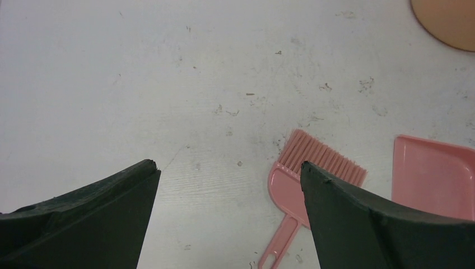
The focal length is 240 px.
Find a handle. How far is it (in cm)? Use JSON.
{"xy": [287, 230], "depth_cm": 31.9}
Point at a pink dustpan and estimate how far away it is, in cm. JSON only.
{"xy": [432, 163], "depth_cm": 36.0}
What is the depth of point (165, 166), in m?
0.334
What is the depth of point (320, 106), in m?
0.376
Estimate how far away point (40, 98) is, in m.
0.351
